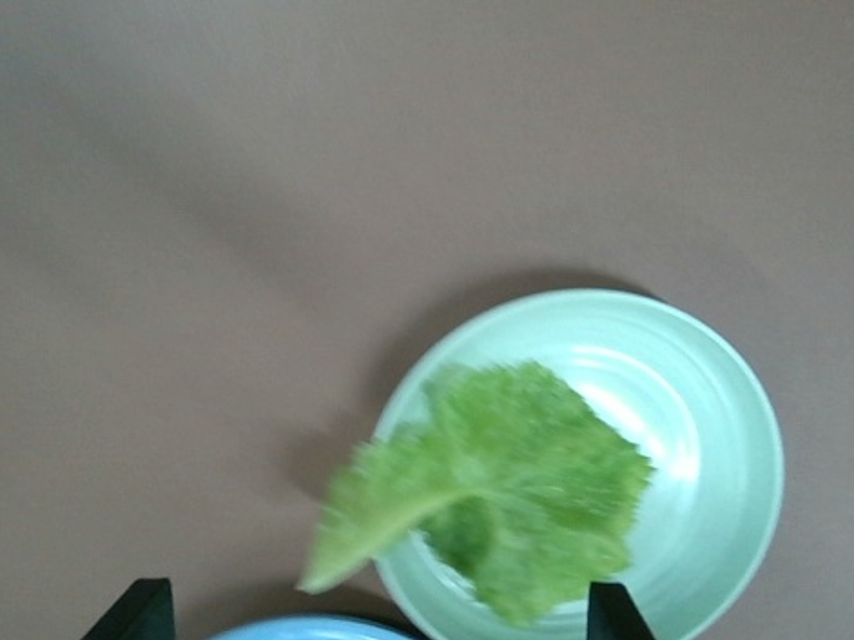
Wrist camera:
Q1. How much must you move, and which ways, to put your fingers on the mint plate at (709,439)? A rough figure will do. Say it as you would aloud. If it isn't there, say N/A.
A1. right one hundred fifty-one millimetres, up five millimetres, forward one hundred eighty-four millimetres

Q2. Point to the crinkled green lettuce. If it isn't there, say N/A.
A2. (506,483)

